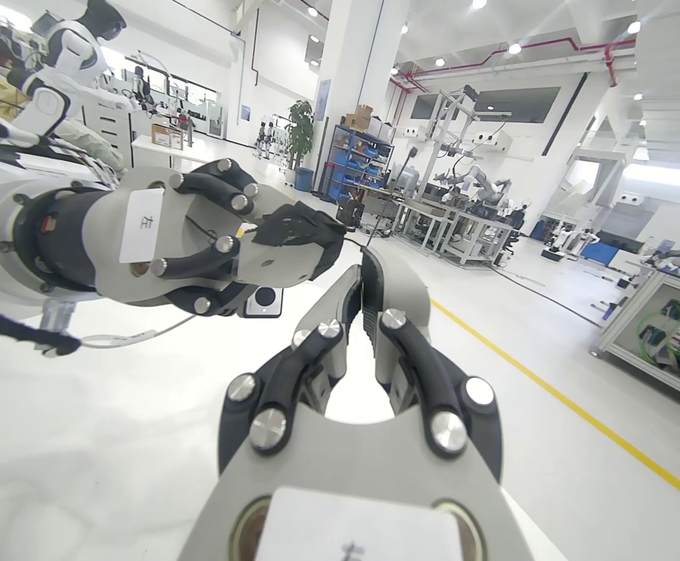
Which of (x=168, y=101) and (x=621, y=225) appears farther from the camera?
(x=621, y=225)

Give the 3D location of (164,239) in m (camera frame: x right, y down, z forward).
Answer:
(-0.098, -0.012, 0.118)

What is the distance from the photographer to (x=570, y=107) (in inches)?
201.65

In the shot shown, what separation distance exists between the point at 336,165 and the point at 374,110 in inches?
55.33

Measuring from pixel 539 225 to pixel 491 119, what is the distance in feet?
10.012

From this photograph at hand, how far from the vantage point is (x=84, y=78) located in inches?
67.19

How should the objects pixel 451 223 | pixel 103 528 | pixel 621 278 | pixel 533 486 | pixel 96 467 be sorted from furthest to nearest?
pixel 621 278 > pixel 451 223 > pixel 533 486 > pixel 96 467 > pixel 103 528

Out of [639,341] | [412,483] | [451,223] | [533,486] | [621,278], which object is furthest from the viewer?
[621,278]

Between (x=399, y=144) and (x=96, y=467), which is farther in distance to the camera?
(x=399, y=144)

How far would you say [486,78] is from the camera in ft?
19.219

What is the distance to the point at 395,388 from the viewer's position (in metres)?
0.086

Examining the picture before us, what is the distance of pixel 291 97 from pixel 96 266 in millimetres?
7828

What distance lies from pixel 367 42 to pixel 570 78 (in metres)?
4.393

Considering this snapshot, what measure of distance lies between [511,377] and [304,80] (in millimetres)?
7816

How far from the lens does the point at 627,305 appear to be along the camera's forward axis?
7.121ft

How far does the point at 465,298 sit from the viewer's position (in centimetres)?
269.1

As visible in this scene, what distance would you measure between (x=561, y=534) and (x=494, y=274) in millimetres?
3480

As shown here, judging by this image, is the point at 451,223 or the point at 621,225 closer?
the point at 451,223

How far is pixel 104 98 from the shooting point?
69.43 inches

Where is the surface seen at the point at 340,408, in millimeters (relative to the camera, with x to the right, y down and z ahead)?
(-31, 226, 366)

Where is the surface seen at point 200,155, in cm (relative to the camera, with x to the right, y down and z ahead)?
(-160.8, -106.8, 236.8)

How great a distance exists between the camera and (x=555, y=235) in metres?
6.224

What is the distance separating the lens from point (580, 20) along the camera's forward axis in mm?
3852
